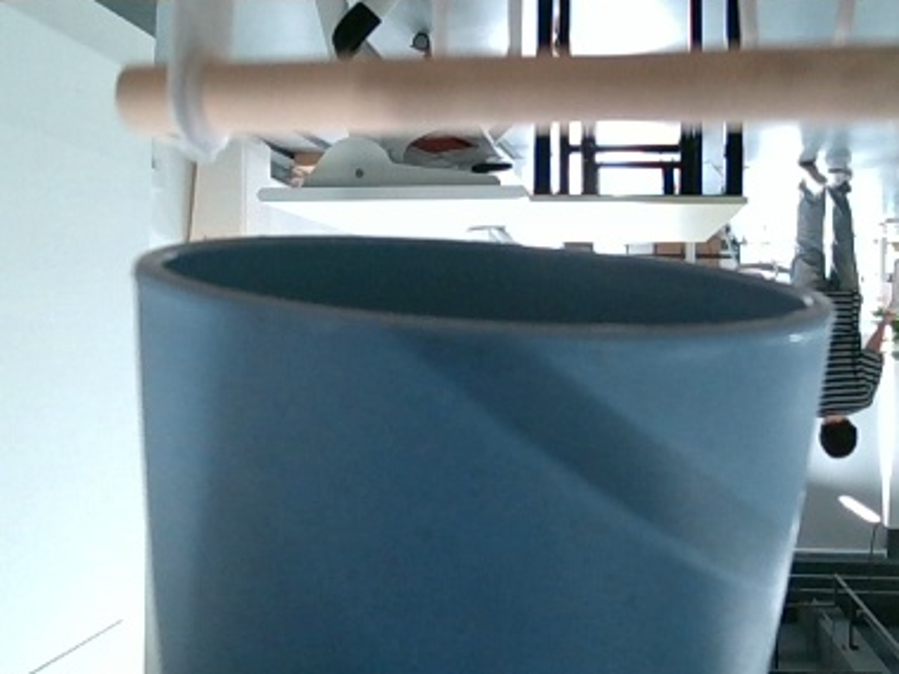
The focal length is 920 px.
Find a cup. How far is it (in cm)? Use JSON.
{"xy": [475, 490], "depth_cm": 7.6}
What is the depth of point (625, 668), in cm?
8.3
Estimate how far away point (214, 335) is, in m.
0.080
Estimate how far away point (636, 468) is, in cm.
7.8
